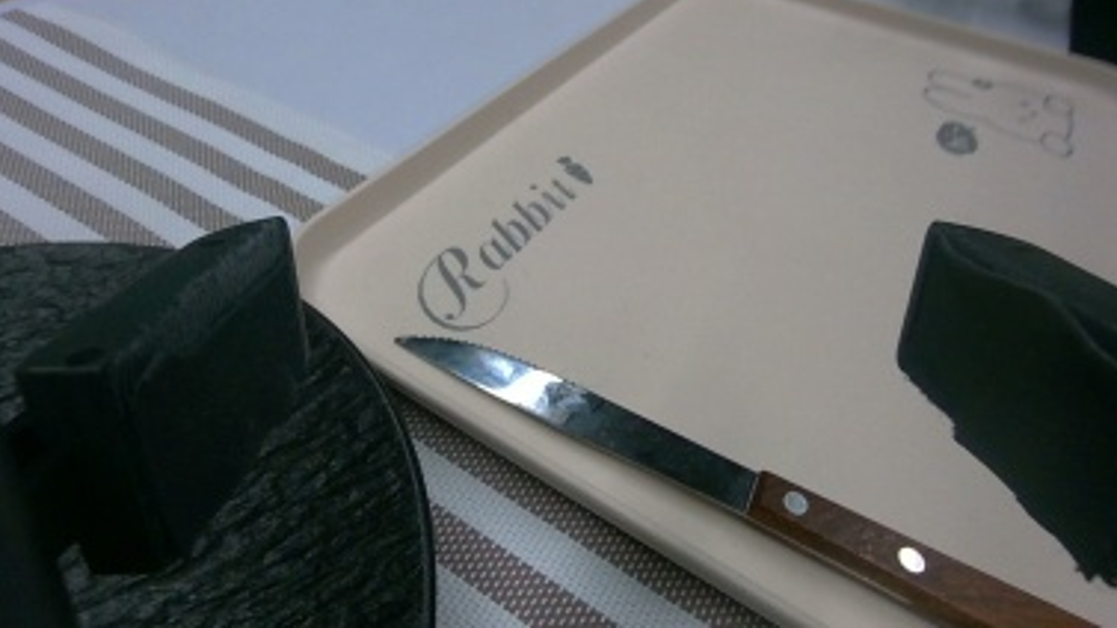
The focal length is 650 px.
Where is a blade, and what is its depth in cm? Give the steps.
Position in the image: (531, 389)
Opposite edges: (431, 338), (752, 499)
Size in pixels = √((752 − 431)² + (499 − 338)²) = 359 px
Actual size ≈ 10.0 cm
Distance = focal length × actual size / size in pixels = 650 × 10.0 / 359 = 18.1 cm
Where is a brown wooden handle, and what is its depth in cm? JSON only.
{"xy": [955, 593], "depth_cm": 14.7}
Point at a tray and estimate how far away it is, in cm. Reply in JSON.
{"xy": [656, 226], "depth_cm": 24.4}
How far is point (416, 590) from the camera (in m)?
0.13
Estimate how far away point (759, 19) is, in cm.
40.3
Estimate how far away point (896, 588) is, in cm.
15.0
